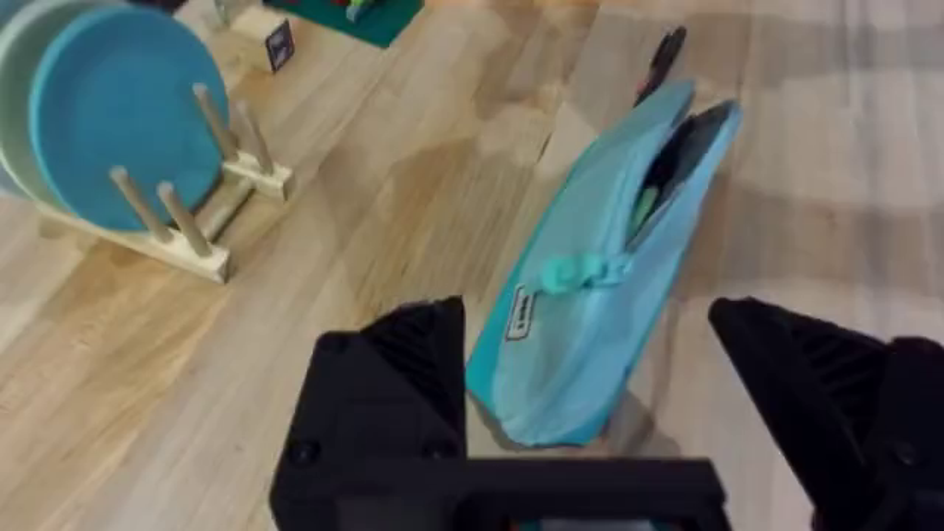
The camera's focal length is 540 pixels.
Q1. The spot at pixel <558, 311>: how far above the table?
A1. 7.7 cm

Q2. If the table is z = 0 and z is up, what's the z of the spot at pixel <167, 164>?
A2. 4.2 cm

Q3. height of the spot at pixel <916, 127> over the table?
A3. 0.0 cm

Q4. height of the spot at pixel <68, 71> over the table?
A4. 11.1 cm

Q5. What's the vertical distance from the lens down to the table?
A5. 28.9 cm

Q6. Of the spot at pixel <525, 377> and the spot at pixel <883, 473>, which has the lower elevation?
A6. The spot at pixel <525, 377>

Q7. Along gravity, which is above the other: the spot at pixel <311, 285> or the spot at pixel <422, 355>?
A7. The spot at pixel <422, 355>

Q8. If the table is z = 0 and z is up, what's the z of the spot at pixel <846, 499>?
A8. 20.0 cm

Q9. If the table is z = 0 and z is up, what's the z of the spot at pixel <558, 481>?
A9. 21.2 cm

